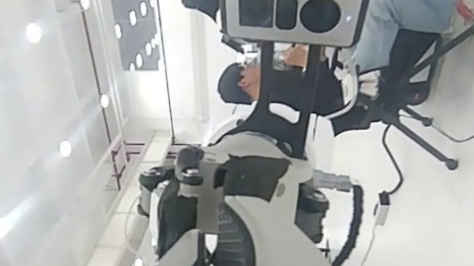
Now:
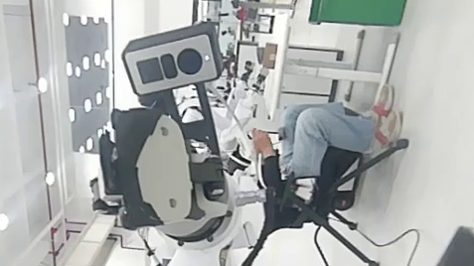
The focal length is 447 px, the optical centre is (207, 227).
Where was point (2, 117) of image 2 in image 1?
[50, 41]
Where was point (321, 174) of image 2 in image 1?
[390, 63]
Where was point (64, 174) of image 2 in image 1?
[117, 95]
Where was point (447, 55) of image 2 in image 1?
out of view
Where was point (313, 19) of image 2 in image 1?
out of view
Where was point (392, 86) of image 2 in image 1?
out of view
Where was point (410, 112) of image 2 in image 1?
out of view
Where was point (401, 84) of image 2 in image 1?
out of view
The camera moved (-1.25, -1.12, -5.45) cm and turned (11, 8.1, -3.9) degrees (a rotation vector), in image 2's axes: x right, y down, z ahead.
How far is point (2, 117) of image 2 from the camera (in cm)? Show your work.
Same point in image 1: (50, 41)
Lens distortion: small
Without the rotation = (50, 41) rotated by (-11, -8.1, 3.9) degrees = (-2, 116)
Disparity in x = -2 - 2 = -4 px, too small to triangulate
Depth by eye ≈ 625.5 cm
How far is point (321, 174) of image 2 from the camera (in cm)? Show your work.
Same point in image 1: (390, 63)
Lens distortion: small
Without the rotation = (390, 63) rotated by (-11, -8.1, 3.9) degrees = (320, 170)
Disparity in y = 170 - 174 = -4 px, too small to triangulate
Depth by eye ≈ 231.9 cm
